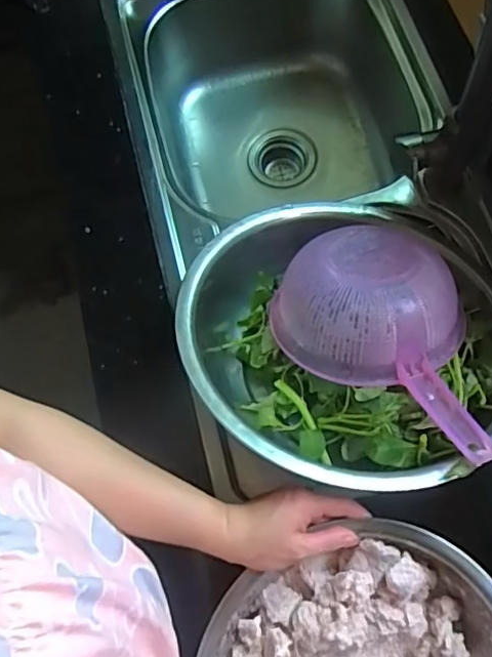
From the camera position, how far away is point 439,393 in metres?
0.561

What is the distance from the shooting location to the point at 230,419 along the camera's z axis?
1.702 feet

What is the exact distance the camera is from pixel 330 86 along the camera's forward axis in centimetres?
99.0

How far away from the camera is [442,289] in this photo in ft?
1.916

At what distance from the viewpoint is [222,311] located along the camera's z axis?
2.429 feet

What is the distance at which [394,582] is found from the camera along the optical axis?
0.513 metres

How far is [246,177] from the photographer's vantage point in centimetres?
98.7

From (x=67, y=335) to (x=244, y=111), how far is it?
907mm

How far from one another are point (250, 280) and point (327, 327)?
0.627 ft

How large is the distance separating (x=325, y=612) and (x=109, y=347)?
37.1cm

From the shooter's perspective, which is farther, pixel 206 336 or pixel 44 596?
pixel 206 336

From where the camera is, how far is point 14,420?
1.502 ft

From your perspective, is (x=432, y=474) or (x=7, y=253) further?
(x=7, y=253)

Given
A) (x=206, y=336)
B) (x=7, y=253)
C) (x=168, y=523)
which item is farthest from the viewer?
(x=7, y=253)

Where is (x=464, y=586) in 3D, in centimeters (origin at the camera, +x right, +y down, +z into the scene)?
(19.5, 22.6, 51.7)

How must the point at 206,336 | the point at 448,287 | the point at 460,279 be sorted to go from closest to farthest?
the point at 448,287, the point at 460,279, the point at 206,336

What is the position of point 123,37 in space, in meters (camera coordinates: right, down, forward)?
(-0.187, -0.454, 0.910)

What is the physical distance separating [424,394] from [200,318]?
0.999 ft

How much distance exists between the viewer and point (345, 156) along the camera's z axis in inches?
37.26

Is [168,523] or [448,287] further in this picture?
[448,287]

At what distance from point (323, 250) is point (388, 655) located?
39.1cm

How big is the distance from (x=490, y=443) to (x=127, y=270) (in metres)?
0.461

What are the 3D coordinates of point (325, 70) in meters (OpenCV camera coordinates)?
(0.140, -0.448, 0.987)
